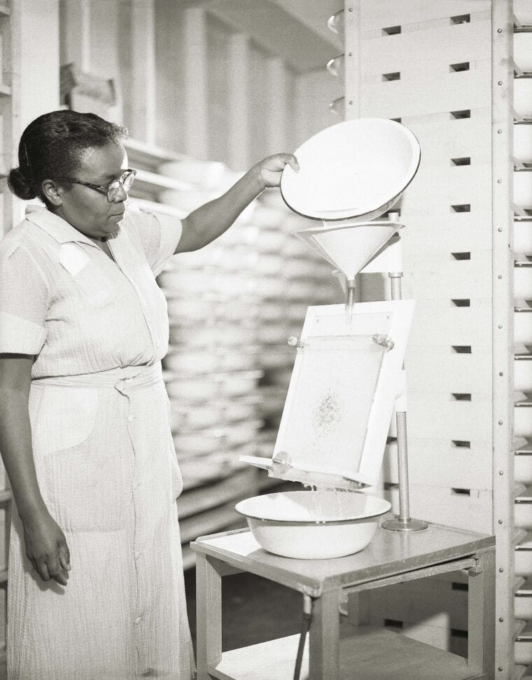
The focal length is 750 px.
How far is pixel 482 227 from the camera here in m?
2.22

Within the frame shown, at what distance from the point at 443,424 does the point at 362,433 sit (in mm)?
732

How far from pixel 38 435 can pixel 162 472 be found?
306mm

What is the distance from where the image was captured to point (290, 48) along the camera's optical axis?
4.82 m

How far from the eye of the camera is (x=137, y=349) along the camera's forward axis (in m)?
1.72

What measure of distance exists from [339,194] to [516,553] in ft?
4.03

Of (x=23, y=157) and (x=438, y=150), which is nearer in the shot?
(x=23, y=157)

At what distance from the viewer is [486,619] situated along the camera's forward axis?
1834 mm

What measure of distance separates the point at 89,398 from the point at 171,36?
9.78ft

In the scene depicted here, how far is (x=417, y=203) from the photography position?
2316 millimetres

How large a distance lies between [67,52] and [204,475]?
2.14m

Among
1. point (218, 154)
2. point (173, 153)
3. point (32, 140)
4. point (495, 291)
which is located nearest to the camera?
point (32, 140)

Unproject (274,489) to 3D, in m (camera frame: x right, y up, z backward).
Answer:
(0.05, -1.00, -4.99)

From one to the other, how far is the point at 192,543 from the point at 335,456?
0.52 meters

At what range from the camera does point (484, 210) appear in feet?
7.29

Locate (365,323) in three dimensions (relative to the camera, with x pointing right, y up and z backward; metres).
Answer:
(0.24, 0.04, -1.77)

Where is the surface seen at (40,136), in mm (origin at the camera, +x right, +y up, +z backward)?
(-506, 457, -1670)

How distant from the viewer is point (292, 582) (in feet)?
5.21

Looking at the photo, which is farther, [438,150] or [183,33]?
[183,33]

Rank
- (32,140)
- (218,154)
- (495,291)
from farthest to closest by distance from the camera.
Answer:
1. (218,154)
2. (495,291)
3. (32,140)

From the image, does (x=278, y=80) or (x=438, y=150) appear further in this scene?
(x=278, y=80)

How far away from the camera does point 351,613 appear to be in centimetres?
233

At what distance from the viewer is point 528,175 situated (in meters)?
2.26
